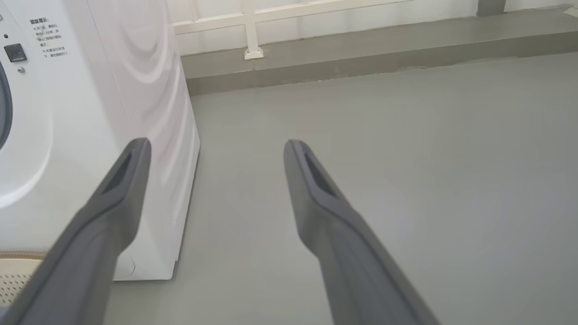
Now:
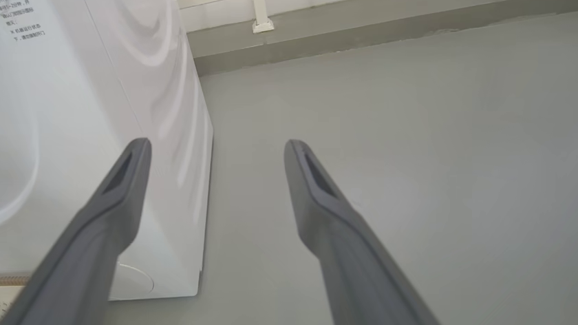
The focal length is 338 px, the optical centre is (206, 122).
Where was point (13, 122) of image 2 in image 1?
[33, 119]
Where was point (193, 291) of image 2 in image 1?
[168, 276]
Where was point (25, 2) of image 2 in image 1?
[55, 31]
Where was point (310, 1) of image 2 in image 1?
[299, 33]
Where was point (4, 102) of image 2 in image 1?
[28, 103]
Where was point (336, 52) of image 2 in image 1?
[318, 81]
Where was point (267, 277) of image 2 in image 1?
[233, 269]
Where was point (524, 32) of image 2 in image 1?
[486, 73]
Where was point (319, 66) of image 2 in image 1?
[302, 92]
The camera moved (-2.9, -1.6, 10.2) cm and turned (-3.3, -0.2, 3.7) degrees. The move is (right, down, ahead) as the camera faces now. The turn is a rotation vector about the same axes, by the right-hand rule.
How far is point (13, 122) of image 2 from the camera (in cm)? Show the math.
Same point in image 1: (33, 119)
Lens distortion: small
Without the rotation = (33, 119) rotated by (3.3, 0.2, -3.7) degrees = (34, 111)
Disparity in x = 34 - 13 = 21 px
Pixels from centre = 34 - 206 = -172 px
Depth = (focal length × move right - pixels from centre × move ahead) / disparity = (338 × (-2.9) - (-172) × 10.2) / 21 = (-980.2 - (-1754.4)) / 21 = 774.2 / 21 = 36.9 cm
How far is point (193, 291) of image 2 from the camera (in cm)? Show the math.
Same point in image 1: (168, 276)
Lens distortion: small
Without the rotation = (168, 276) rotated by (3.3, 0.2, -3.7) degrees = (179, 255)
Disparity in y = 255 - 291 = -36 px
Pixels from centre = 255 - 122 = 133 px
Depth = (focal length × move down - pixels from centre × move ahead) / disparity = (338 × (-1.6) - 133 × 10.2) / (-36) = (-540.8 - 1356.6) / (-36) = -1897.4 / (-36) = 52.7 cm
